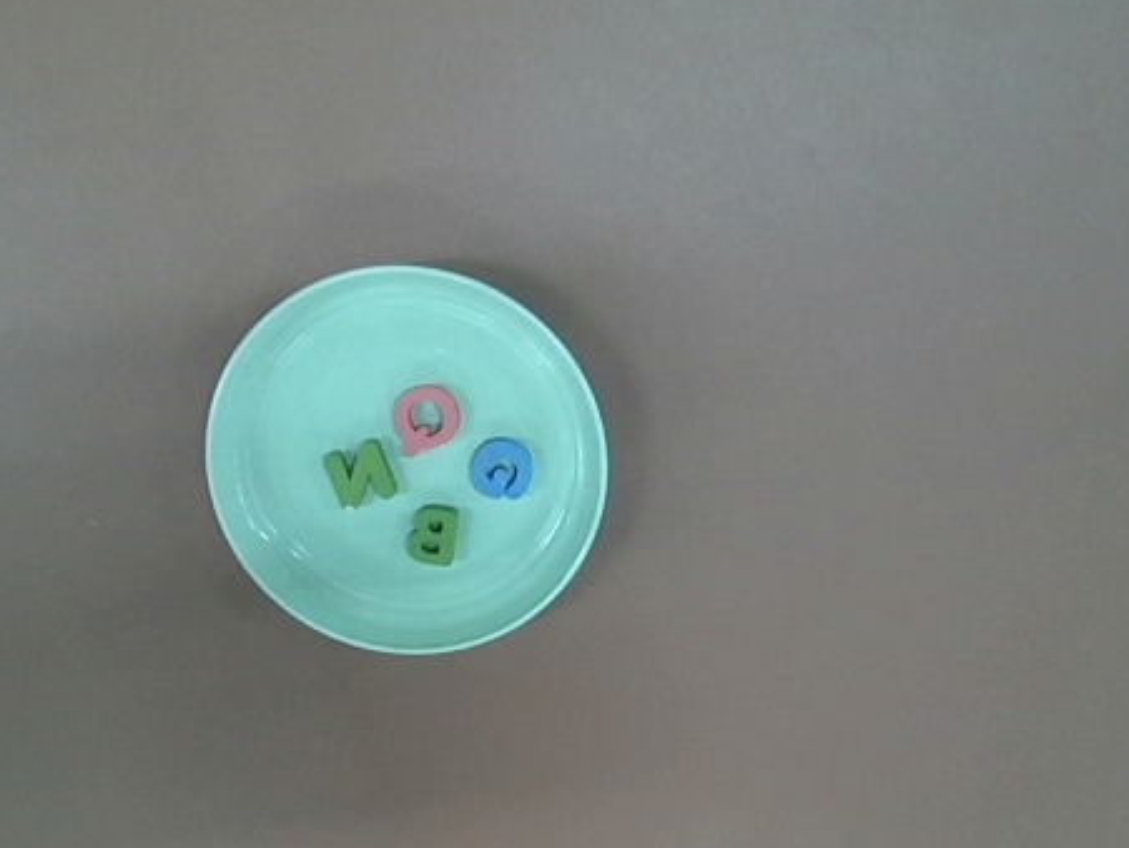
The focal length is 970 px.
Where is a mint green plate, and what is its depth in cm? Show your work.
Position in the image: (312, 385)
Opposite edges: (206, 460), (605, 460)
Span in the image = 605 - 206 = 399 px
Physical span ≈ 19.8 cm
Depth = focal length · physical span / span in the image = 970 · 19.8 / 399 = 48.1 cm
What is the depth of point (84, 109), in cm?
45.2
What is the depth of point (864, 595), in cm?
52.4
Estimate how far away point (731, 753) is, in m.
0.556
